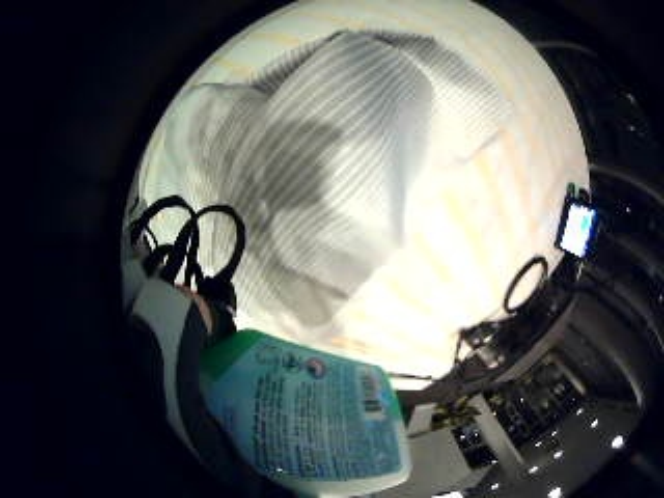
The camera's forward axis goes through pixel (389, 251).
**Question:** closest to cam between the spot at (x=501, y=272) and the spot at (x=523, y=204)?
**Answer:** The spot at (x=523, y=204)

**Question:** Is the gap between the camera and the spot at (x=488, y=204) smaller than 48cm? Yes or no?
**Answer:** Yes

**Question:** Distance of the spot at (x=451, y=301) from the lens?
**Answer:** Around 25.9cm

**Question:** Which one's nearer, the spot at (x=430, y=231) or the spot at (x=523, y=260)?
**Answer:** The spot at (x=430, y=231)

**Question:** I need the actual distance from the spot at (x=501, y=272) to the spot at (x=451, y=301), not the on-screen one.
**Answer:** Around 11.4cm

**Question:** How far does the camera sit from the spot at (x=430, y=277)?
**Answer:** Around 22.2cm

